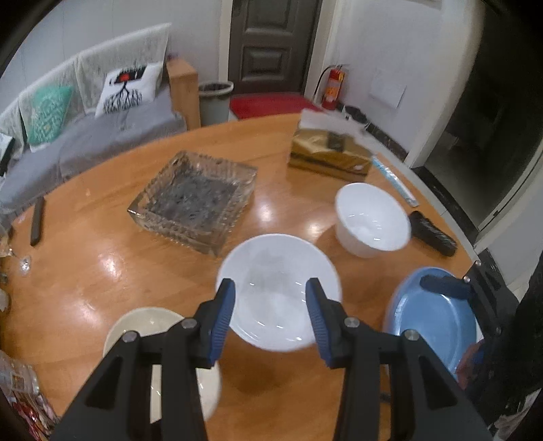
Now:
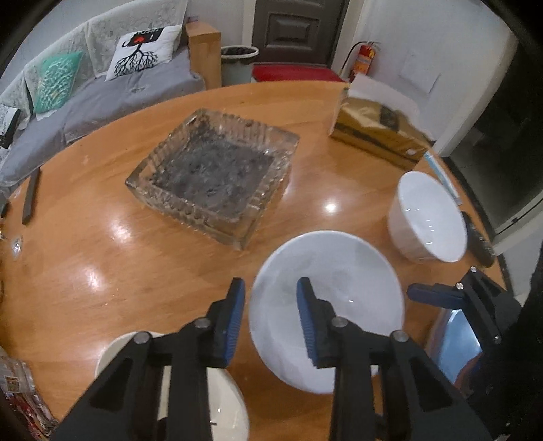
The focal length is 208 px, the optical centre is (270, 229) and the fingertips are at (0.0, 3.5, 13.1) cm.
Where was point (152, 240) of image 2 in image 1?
[149, 253]
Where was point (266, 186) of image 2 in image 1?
[231, 208]
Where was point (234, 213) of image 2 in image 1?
[209, 230]
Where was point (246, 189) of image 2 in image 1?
[219, 212]
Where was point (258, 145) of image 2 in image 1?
[227, 178]
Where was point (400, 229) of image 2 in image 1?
[341, 231]
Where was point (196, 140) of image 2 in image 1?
[180, 176]
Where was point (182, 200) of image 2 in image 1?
[171, 222]
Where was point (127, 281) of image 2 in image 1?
[130, 286]
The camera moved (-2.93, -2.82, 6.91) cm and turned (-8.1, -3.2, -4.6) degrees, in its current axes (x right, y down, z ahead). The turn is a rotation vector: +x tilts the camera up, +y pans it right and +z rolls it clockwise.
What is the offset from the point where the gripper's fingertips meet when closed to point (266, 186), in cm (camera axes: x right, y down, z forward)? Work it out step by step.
Same point in image 1: (231, 208)
Lens distortion: small
With the camera's turn undone = (231, 208) rotated by (8.1, 3.2, 4.6) degrees = (245, 175)
Shift in x = 245 - 266 = -21 px
Pixels from centre = 245 - 270 = -25 px
Depth = (focal length · move right - pixels from centre · move ahead) / shift = (208 · (-2.93) - (-25) · 6.91) / (-21) = (-609.44 - (-172.75)) / (-21) = -436.69 / (-21) = 20.8 cm
Right of the camera = (x - centre x) · depth / focal length = (266 - 270) · 20.8 / 208 = -0.4 cm
Down from the camera = (y - centre y) · depth / focal length = (186 - 229) · 20.8 / 208 = -4.3 cm
From the fingertips = (right, down, depth) - fingertips = (-0.4, -4.3, 20.8) - (0.0, 3.5, 13.1) = (-0.4, -7.8, 7.7) cm
Would the fingertips close on that exact spot? no
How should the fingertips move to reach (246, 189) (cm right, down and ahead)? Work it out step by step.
Same point in image 1: (219, 212)
Lens distortion: too large to triangulate
Estimated depth ≈ 24.0 cm
Right of the camera = (x - centre x) · depth / focal length = (246 - 270) · 24.0 / 208 = -2.8 cm
Down from the camera = (y - centre y) · depth / focal length = (189 - 229) · 24.0 / 208 = -4.6 cm
From the fingertips = (right, down, depth) - fingertips = (-2.8, -4.6, 24.0) - (0.0, 3.5, 13.1) = (-2.8, -8.1, 10.9) cm
Would the fingertips close on that exact spot? no
